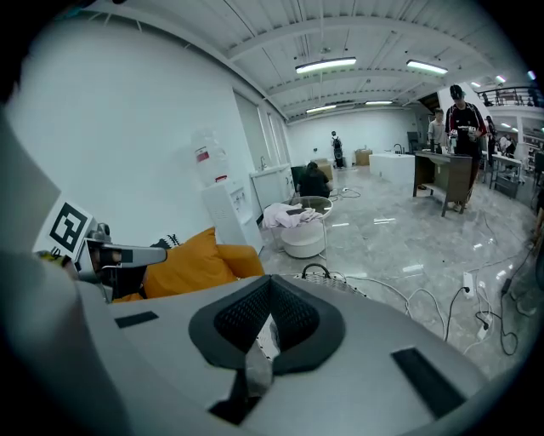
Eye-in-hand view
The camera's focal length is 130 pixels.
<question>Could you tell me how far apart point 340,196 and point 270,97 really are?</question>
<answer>3199 mm</answer>
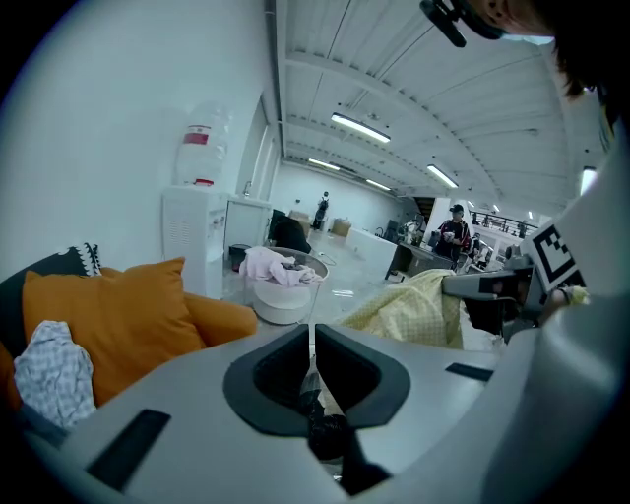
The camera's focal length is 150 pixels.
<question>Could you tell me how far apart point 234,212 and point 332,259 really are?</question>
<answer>1880 mm</answer>
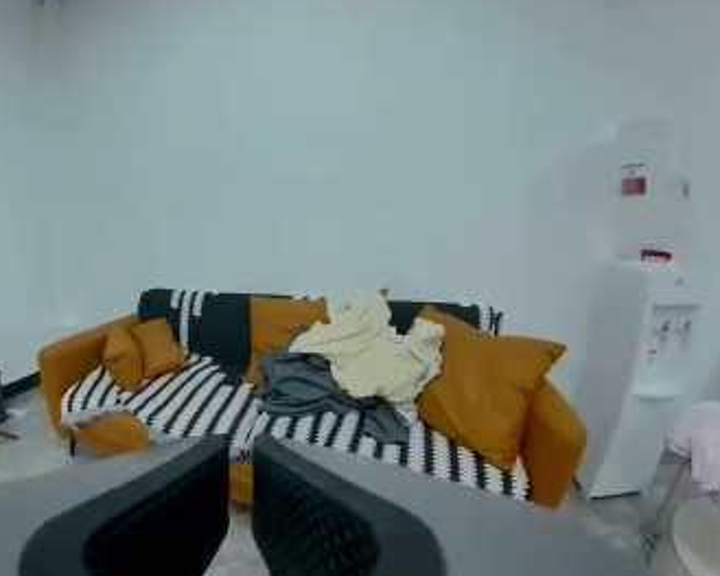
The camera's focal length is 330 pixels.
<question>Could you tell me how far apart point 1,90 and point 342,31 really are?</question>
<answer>1885 mm</answer>
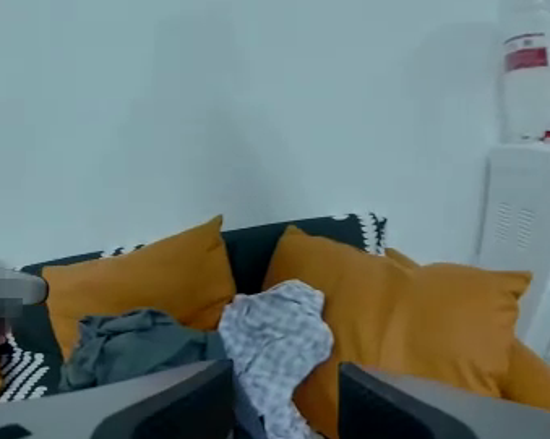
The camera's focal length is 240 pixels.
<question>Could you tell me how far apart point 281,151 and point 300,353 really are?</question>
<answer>468 mm</answer>
